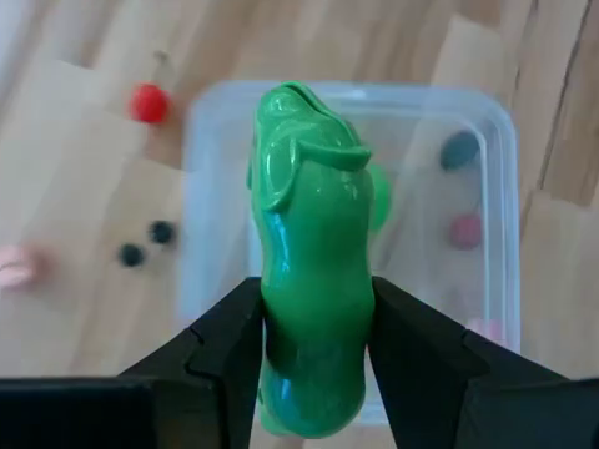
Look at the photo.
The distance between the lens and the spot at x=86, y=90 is 10.5in.
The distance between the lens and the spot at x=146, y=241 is 10.3in.
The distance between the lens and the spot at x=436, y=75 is 11.0in.
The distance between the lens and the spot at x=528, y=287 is 10.7in.
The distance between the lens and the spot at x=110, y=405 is 1.3in.
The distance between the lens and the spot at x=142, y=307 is 10.1in.
